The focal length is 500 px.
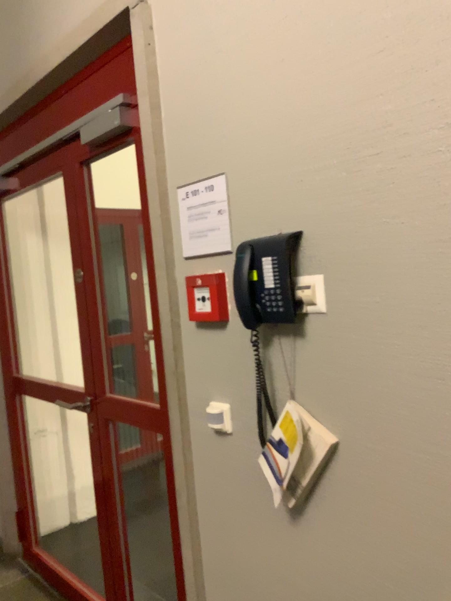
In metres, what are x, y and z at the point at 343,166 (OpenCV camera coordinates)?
(0.25, -0.27, 1.08)

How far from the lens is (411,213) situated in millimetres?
976

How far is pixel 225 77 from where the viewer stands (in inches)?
51.9

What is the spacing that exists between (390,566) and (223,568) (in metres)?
0.59

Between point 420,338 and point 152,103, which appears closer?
point 420,338

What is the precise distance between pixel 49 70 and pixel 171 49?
774 millimetres

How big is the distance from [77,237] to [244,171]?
1.01m

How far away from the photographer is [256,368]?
1.31 meters

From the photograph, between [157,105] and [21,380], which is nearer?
[157,105]

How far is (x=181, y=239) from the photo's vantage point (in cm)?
149

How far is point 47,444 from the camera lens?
320 centimetres

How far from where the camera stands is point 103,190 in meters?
4.18

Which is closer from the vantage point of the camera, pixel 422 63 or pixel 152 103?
pixel 422 63

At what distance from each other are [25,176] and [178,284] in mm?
1378

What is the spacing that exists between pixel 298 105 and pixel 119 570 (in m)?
1.96

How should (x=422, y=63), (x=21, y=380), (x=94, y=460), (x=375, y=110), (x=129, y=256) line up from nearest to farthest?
1. (x=422, y=63)
2. (x=375, y=110)
3. (x=94, y=460)
4. (x=21, y=380)
5. (x=129, y=256)

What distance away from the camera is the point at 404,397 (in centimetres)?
102

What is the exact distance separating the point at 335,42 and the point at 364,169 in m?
0.28

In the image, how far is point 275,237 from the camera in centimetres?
118

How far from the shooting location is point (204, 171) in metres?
1.41

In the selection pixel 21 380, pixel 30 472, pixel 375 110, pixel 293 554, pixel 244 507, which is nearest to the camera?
pixel 375 110

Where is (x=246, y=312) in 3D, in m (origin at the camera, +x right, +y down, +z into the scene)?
(0.05, 0.05, 1.24)

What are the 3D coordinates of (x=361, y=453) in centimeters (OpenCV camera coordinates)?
(30, 35, 111)
